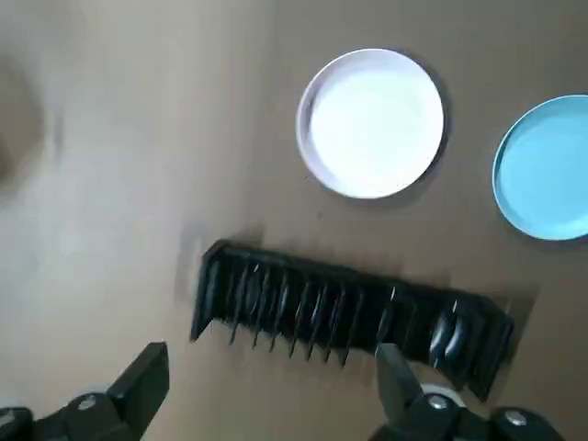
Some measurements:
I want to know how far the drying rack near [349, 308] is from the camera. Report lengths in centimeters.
About 48.0 cm.

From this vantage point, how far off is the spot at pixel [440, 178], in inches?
That's 18.4 in.

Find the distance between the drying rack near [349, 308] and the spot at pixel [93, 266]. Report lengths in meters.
They're about 0.377 m apart.

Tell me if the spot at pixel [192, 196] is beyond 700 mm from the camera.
nope

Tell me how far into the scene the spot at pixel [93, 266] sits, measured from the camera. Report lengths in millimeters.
I'd estimate 521 mm.

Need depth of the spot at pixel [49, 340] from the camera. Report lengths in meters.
It's 0.550 m away.

